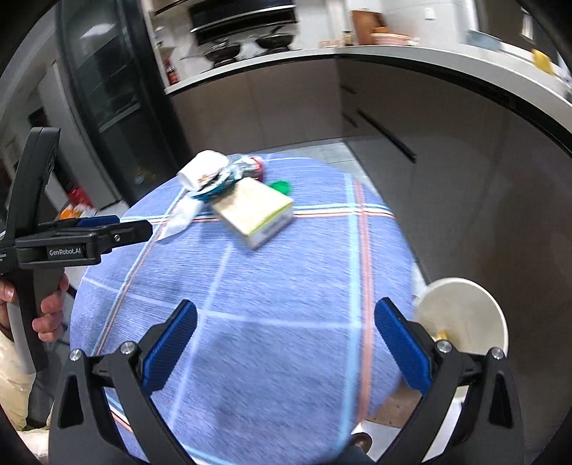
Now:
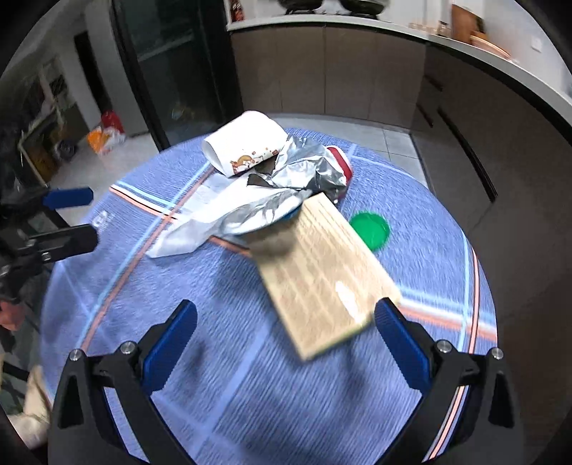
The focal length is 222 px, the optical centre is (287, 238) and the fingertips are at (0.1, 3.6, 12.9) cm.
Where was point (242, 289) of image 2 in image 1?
[215, 234]
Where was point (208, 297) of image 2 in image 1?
[197, 244]
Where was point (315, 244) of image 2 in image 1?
[246, 195]
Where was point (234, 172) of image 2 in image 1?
[200, 187]
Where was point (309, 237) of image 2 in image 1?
[242, 193]
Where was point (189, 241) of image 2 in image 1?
[182, 222]
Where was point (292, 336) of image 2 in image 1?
[241, 230]
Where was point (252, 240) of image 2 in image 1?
[214, 203]
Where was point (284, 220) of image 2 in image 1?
[229, 192]
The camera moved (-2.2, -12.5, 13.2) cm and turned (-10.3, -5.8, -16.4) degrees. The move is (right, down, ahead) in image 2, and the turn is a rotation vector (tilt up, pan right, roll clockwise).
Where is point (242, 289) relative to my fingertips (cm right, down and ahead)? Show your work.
Same point in image 1: (215, 234)
Lens distortion: small
With the camera's turn undone = (215, 234) rotated by (10.3, 5.8, 16.4) degrees = (247, 177)
Shift in y = 177 - 289 = -112 px
Pixels from centre = 177 - 238 = -61 px
Depth = (focal length * move down - pixels from centre * move ahead) / shift = (222 * (-12.5) - (-61) * 13.2) / (-112) = (-2775 - (-805.2)) / (-112) = -1969.8 / (-112) = 17.6 cm
Right of the camera ≈ -3.7 cm
Down from the camera ≈ 4.3 cm
Offset = (right, down, depth) - fingertips = (-3.7, 4.3, 17.6) - (0.1, 3.6, 12.9) = (-3.8, 0.7, 4.7) cm
Would the fingertips close on that exact spot? no
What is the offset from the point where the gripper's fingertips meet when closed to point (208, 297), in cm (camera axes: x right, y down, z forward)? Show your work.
Same point in image 1: (197, 244)
Lens distortion: small
With the camera's turn undone = (197, 244) rotated by (10.3, 5.8, 16.4) degrees = (228, 182)
Shift in y = 182 - 297 = -115 px
Pixels from centre = 182 - 238 = -56 px
Depth = (focal length * move down - pixels from centre * move ahead) / shift = (222 * (-12.5) - (-56) * 13.2) / (-115) = (-2775 - (-739.2)) / (-115) = -2035.8 / (-115) = 17.7 cm
Right of the camera ≈ -6.8 cm
Down from the camera ≈ 5.1 cm
Offset = (right, down, depth) - fingertips = (-6.8, 5.1, 17.7) - (0.1, 3.6, 12.9) = (-6.9, 1.5, 4.8) cm
Would the fingertips close on that exact spot? no
